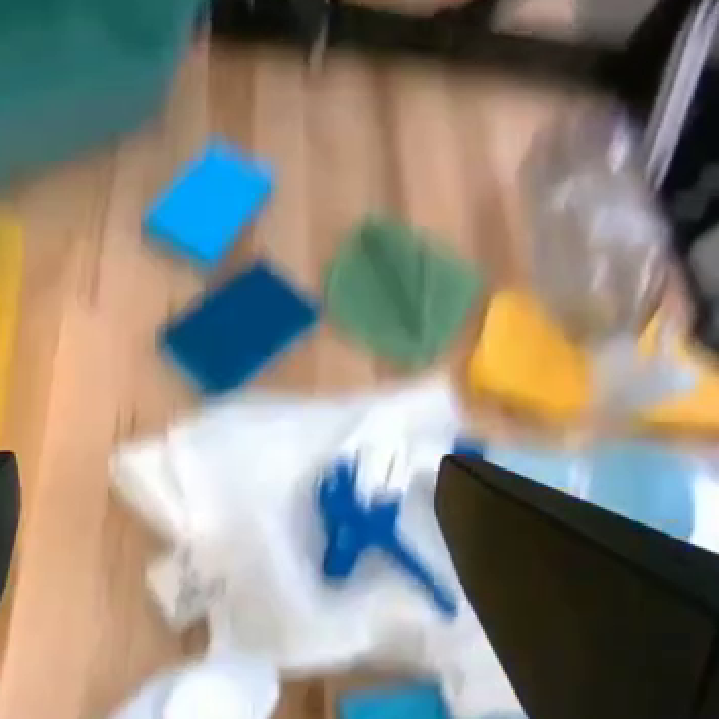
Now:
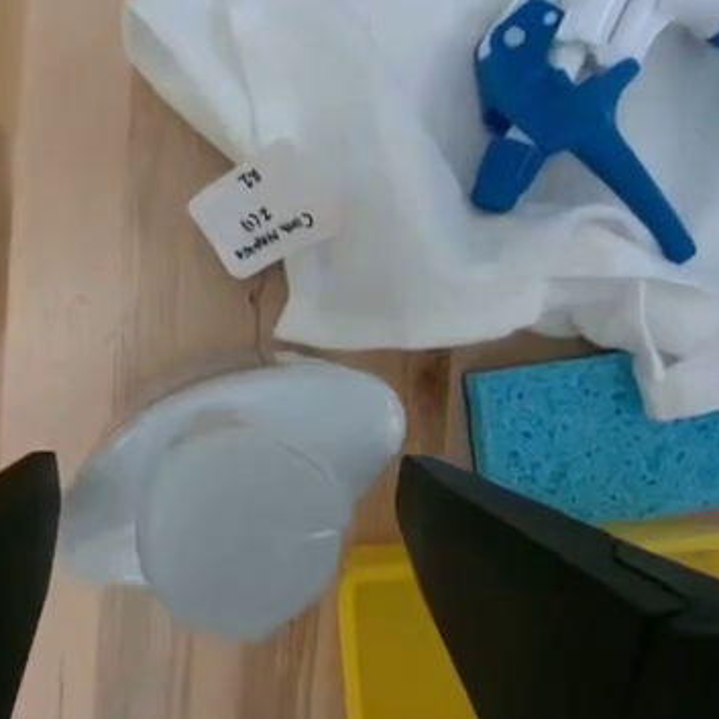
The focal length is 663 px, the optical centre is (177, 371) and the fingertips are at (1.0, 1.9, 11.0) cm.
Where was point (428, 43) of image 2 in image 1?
[286, 483]
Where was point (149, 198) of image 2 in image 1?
[115, 568]
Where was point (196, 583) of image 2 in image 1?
out of view
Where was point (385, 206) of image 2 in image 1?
[269, 578]
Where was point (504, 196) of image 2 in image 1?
[340, 572]
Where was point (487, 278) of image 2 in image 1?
[334, 623]
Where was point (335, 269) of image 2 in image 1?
[240, 619]
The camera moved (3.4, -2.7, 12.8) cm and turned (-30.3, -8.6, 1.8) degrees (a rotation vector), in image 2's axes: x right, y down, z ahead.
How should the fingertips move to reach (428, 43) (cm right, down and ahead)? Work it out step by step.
In image 1: (286, 483)
Lens distortion: small
Corrected for the turn = (286, 483) rotated by (30.3, 8.6, -1.8) degrees = (401, 111)
Disparity in y = 111 - 43 = 68 px
Pixels from centre = 111 - 371 = -260 px
Depth = (focal length * move down - pixels from centre * move ahead) / disparity = (663 * (-2.7) - (-260) * 12.8) / 68 = (-1790.1 - (-3328)) / 68 = 1537.9 / 68 = 22.6 cm
Right of the camera: about 8.7 cm
Down from the camera: about -11.3 cm
Offset = (right, down, depth) - fingertips = (8.7, -11.3, 22.6) - (1.0, 1.9, 11.0) = (7.7, -13.2, 11.6) cm
Is that point where the fingertips would close? no
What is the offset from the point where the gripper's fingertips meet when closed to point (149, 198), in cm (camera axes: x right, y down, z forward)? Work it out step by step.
In image 1: (115, 568)
Lens distortion: small
Corrected for the turn = (115, 568) rotated by (30.3, 8.6, -1.8) degrees = (218, 208)
Disparity in x = 218 - 149 = 69 px
Pixels from centre = 218 - 177 = 41 px
Depth = (focal length * move right - pixels from centre * move ahead) / disparity = (663 * 3.4 - 41 * 12.8) / 69 = (2254.2 - 524.8) / 69 = 1729.4 / 69 = 25.1 cm
Right of the camera = (x - centre x) * depth / focal length = (149 - 177) * 25.1 / 663 = -1.1 cm
Down from the camera = (y - centre y) * depth / focal length = (198 - 371) * 25.1 / 663 = -6.5 cm
Offset = (right, down, depth) - fingertips = (-1.1, -6.5, 25.1) - (1.0, 1.9, 11.0) = (-2.1, -8.4, 14.1) cm
Is that point where the fingertips would close? no
